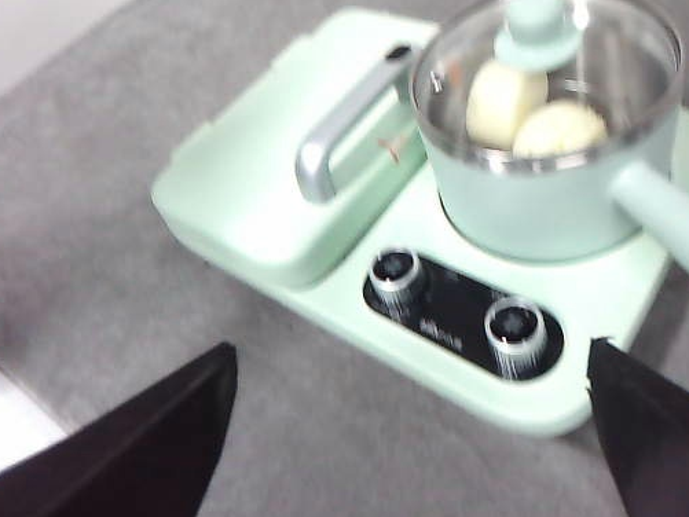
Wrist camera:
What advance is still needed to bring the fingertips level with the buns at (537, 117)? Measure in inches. About 10.5 in along the axis.
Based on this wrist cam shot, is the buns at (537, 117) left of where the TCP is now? no
